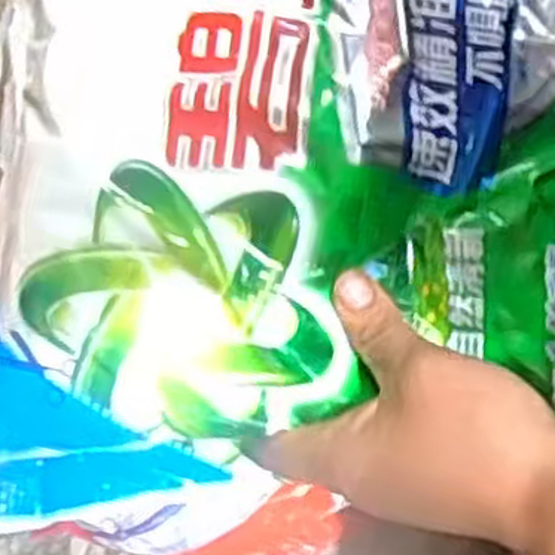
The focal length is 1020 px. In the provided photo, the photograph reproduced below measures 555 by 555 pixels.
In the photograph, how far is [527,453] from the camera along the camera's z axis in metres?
0.306

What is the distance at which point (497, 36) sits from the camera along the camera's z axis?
35.6 centimetres

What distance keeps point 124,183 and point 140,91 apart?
0.035 meters

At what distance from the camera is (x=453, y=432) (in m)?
0.316

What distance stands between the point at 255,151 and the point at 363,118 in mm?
40

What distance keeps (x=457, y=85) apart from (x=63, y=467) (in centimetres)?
19.8

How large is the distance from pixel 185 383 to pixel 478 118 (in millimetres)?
140

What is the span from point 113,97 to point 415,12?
0.372ft

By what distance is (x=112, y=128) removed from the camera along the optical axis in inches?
14.42

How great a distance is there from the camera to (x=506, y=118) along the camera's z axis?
35.8 centimetres

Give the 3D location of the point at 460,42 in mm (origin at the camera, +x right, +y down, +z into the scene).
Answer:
(66, -85, 362)

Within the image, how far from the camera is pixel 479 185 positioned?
358mm

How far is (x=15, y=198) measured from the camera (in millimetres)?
389

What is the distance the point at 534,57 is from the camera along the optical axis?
0.359m

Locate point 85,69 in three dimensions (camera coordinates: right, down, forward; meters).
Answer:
(-0.070, -0.076, 0.379)

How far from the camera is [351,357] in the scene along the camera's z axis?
36.0 cm

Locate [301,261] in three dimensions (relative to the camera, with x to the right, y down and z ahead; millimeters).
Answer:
(8, -6, 354)

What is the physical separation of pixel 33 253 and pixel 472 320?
15.6 cm
